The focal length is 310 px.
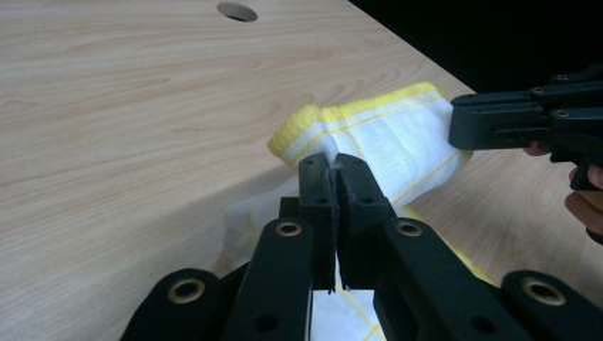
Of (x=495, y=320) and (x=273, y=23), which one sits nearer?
(x=495, y=320)

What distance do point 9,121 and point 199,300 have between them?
0.215 m

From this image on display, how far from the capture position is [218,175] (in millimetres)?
209

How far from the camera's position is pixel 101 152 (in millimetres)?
193

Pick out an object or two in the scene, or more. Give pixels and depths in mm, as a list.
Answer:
- cloth [387, 139]: 136 mm

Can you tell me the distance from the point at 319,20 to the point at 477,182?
11.99 inches

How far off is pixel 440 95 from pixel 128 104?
21.2cm

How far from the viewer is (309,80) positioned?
32.5 centimetres

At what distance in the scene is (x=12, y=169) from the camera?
0.170 metres

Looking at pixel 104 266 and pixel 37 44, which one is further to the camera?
pixel 37 44

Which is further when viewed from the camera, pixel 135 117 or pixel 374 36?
pixel 374 36

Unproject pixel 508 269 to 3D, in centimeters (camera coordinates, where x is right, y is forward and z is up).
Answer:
(16.0, 23.6, -7.6)

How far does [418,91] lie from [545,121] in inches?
2.45

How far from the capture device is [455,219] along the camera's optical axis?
25.3 centimetres

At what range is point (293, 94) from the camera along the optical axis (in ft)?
0.982

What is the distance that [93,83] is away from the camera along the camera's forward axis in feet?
0.753

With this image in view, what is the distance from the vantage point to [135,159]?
198 mm

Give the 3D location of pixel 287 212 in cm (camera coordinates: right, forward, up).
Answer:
(-0.4, 8.7, -1.2)
